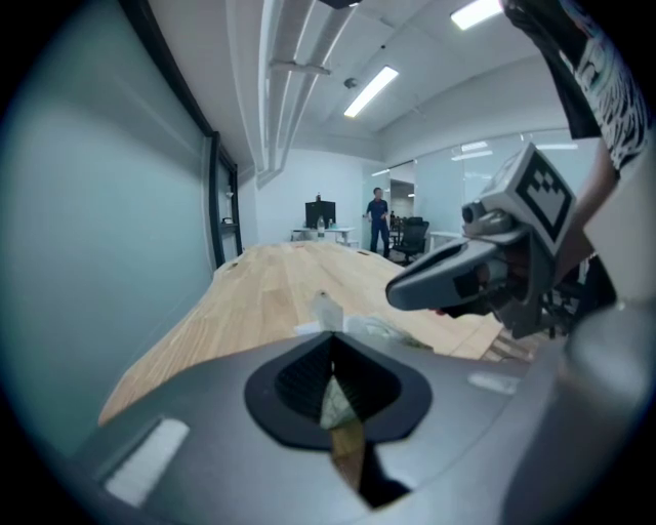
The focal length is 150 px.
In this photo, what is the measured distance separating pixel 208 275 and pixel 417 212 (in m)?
3.96

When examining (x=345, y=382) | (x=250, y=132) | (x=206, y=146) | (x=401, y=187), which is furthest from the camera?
(x=401, y=187)

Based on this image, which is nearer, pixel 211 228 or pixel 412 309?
pixel 412 309

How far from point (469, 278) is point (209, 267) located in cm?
158.8

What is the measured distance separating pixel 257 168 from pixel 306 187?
1130 millimetres

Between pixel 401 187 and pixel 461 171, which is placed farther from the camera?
pixel 401 187

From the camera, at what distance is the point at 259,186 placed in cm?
294.4

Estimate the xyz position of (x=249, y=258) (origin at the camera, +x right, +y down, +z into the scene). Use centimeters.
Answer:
(-44.5, 1.0, 78.8)

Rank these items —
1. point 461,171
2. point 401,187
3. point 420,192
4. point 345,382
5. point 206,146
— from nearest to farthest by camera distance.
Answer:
point 345,382 < point 206,146 < point 461,171 < point 420,192 < point 401,187

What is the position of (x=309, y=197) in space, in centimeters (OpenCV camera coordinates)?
(-49.9, -136.6, 337.3)

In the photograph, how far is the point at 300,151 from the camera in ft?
10.12

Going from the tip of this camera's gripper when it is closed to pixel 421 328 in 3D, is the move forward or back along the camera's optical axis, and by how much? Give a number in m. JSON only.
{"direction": "forward", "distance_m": 0.133}

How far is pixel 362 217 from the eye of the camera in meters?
4.00

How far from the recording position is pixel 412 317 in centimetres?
28.0

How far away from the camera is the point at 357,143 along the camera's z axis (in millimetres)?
3532

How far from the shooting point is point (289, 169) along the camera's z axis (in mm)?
3091

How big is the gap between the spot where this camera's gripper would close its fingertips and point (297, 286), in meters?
0.35

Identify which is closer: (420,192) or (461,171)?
(461,171)

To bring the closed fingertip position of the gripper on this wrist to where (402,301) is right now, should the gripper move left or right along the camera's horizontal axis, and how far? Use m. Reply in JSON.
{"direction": "right", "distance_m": 0.057}

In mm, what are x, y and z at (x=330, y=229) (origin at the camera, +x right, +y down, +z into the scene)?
(-7, -496, 2695)

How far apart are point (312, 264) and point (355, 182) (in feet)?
12.14

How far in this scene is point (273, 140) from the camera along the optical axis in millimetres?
1712

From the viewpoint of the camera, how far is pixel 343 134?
3.36 metres

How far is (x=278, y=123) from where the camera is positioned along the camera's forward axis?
132.3 cm

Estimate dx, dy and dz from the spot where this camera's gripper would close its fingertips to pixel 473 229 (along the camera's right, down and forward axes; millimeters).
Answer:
(137, -82, 14)

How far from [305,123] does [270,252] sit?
12.316 feet

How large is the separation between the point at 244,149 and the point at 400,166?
13.263 ft
